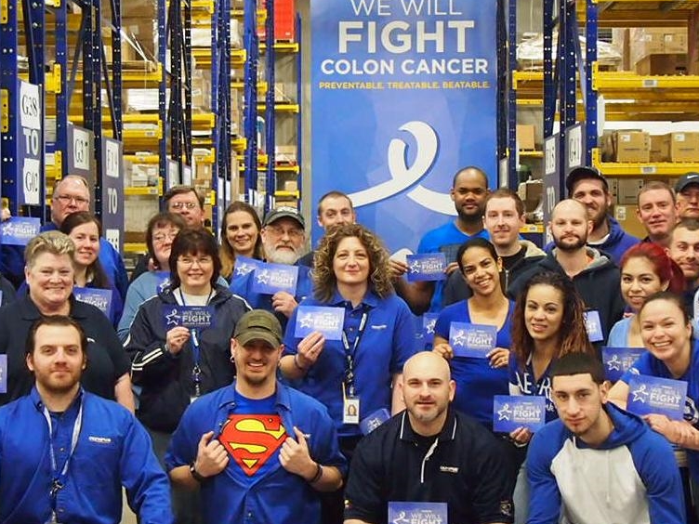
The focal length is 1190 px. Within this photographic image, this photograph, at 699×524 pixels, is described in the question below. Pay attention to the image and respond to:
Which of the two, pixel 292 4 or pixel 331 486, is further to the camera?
pixel 292 4

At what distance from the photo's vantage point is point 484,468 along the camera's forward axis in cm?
451

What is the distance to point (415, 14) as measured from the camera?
23.3 feet

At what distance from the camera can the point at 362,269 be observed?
202 inches

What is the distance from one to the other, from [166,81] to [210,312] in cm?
590

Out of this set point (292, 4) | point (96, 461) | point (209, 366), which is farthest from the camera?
point (292, 4)

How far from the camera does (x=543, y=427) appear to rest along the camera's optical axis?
171 inches

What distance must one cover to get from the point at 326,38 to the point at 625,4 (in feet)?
7.83

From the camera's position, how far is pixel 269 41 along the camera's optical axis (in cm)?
1714

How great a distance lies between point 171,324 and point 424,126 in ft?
8.08

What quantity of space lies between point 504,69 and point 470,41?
73.0 inches

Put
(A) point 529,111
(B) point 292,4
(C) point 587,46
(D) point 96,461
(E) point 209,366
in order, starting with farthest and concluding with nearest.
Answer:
(B) point 292,4, (A) point 529,111, (C) point 587,46, (E) point 209,366, (D) point 96,461

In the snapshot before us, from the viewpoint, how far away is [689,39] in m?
8.38

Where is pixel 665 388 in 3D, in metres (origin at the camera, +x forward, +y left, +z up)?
(4.23, -1.14, -0.46)

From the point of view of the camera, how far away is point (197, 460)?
4604 mm

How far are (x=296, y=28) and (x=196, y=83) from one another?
4851 millimetres

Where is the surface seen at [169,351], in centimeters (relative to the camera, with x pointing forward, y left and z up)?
(518, 78, -39)

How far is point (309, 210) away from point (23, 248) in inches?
461

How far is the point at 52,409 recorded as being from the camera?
4.43 metres

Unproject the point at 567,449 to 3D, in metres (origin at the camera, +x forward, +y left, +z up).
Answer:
(4.24, -0.78, -0.67)

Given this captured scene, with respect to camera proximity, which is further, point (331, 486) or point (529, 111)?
point (529, 111)

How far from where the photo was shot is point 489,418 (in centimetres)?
500

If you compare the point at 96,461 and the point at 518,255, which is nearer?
the point at 96,461
